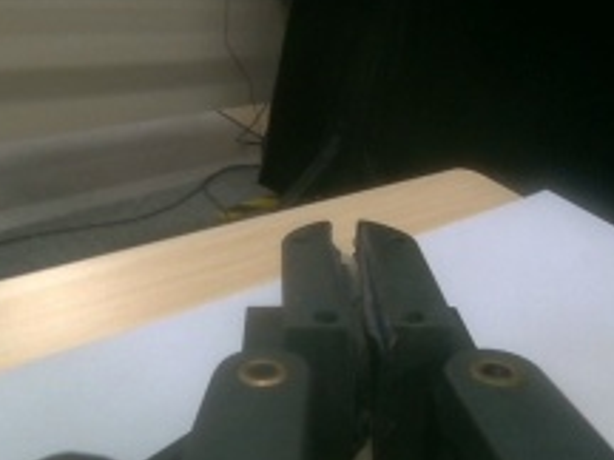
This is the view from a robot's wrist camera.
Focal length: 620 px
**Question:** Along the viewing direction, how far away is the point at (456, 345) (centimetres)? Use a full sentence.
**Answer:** In camera coordinates, the point at (456, 345) has a depth of 8.1 cm.

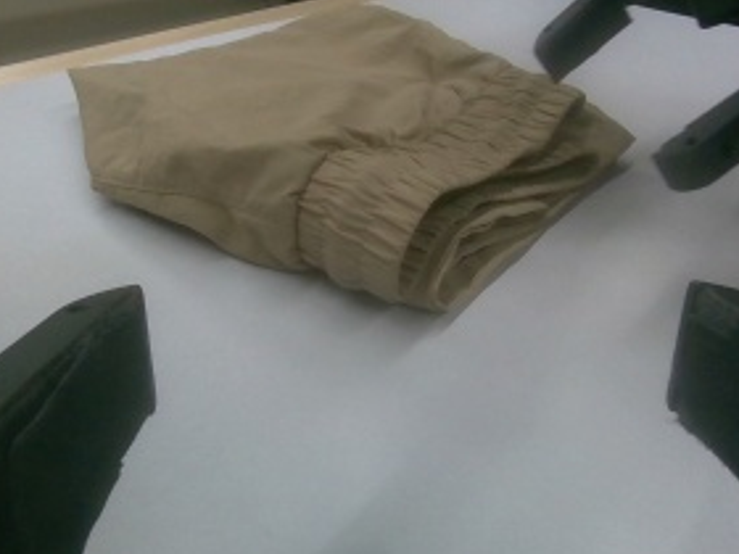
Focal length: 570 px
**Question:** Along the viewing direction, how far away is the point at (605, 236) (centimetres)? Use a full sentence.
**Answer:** In camera coordinates, the point at (605, 236) has a depth of 26.0 cm.

